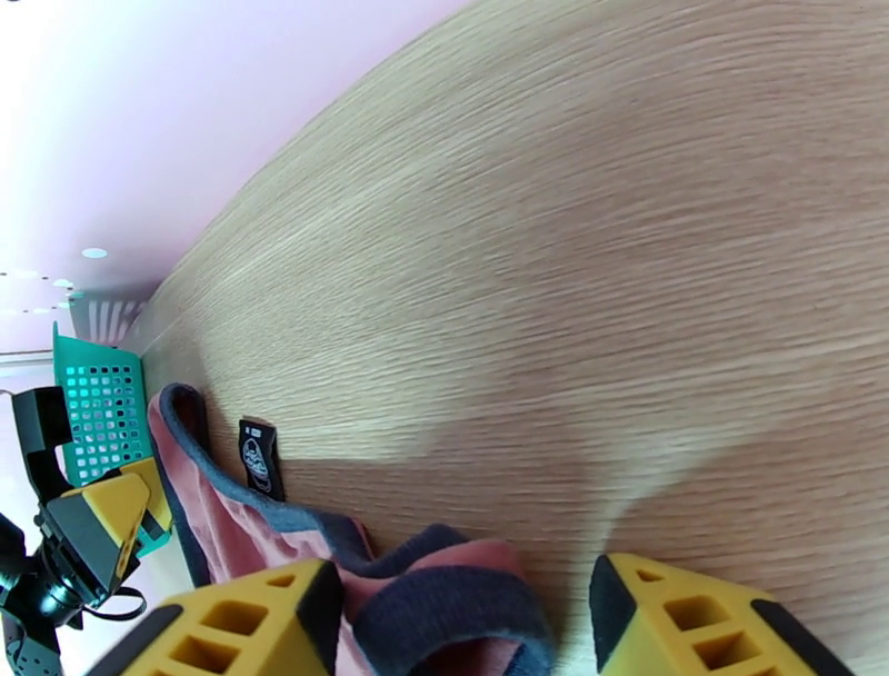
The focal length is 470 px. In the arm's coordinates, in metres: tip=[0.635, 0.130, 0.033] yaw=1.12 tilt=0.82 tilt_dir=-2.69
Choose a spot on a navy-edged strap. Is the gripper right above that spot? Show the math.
Navy-edged strap: at (433, 608)
Spot straight below the gripper: (469, 582)
Gap right in the image ~ 0.001 m
Gap up in the image ~ 0.000 m
Image right, in the arm's axes = (cos(yaw), sin(yaw)) = (cos(1.12), sin(1.12)) = (0.436, 0.900)
Image up, in the arm's axes = (-sin(yaw), cos(yaw)) = (-0.900, 0.436)
Move = gap right * image right + gap up * image up = 0.001 * (0.436, 0.900) + 0.000 * (-0.900, 0.436) = (0.000, 0.001) m
Target = tip + move = (0.635, 0.130) + (0.000, 0.001) = (0.635, 0.131) m
Distance to move = sqrt(0.000**2 + 0.001**2) = 0.001 m
Lined up (within 0.02 m)? 0.001 < 0.02, so yes
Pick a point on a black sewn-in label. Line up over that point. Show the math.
Black sewn-in label: at (257, 439)
Spot straight below the gripper: (469, 582)
Gap right in the image ~ -0.134 m
Gap up in the image ~ 0.010 m
Image right, in the arm's axes = (cos(yaw), sin(yaw)) = (cos(1.12), sin(1.12)) = (0.436, 0.900)
Image up, in the arm's axes = (-sin(yaw), cos(yaw)) = (-0.900, 0.436)
Move = gap right * image right + gap up * image up = -0.134 * (0.436, 0.900) + 0.010 * (-0.900, 0.436) = (-0.067, -0.116) m
Target = tip + move = (0.635, 0.130) + (-0.067, -0.116) = (0.568, 0.014) m
Distance to move = sqrt((-0.067)**2 + (-0.116)**2) = 0.134 m
Already lined up (within 0.02 m)? 0.134 >= 0.02, so no
